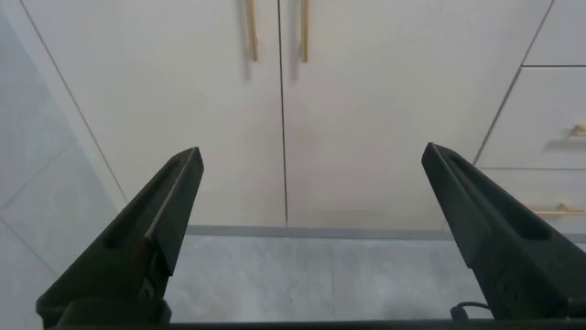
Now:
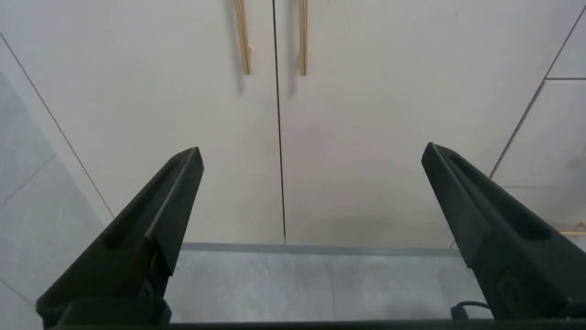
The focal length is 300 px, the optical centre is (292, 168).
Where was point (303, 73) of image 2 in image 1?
[304, 61]
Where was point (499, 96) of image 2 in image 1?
[481, 82]
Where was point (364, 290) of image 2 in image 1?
[362, 270]
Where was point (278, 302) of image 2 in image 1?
[281, 281]
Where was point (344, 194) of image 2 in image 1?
[342, 177]
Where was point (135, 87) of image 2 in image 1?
[152, 74]
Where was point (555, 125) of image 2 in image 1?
[533, 109]
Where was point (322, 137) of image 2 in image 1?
[322, 122]
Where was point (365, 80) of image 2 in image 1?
[360, 67]
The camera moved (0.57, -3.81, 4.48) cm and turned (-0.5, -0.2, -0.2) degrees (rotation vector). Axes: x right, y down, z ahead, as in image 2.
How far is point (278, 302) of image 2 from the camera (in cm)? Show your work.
In image 1: (281, 281)
Lens distortion: small
Corrected for the turn = (281, 281) rotated by (0.5, 0.2, 0.2) degrees = (282, 278)
Shift in y = 278 - 302 = -24 px
Pixels from centre = 278 - 168 = 110 px
Depth = (focal length * move down - pixels from centre * move ahead) / shift = (300 * (-3.81) - 110 * 4.48) / (-24) = (-1143 - 492.8) / (-24) = -1635.8 / (-24) = 68.2 cm
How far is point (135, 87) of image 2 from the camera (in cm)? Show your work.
In image 1: (152, 74)
Lens distortion: small
Corrected for the turn = (152, 74) rotated by (0.5, 0.2, 0.2) degrees = (153, 71)
Shift in x = 153 - 135 = 18 px
Pixels from centre = 153 - 292 = -139 px
Depth = (focal length * move right - pixels from centre * move ahead) / shift = (300 * 0.57 - (-139) * 4.48) / 18 = (171 - (-622.72)) / 18 = 793.72 / 18 = 44.1 cm
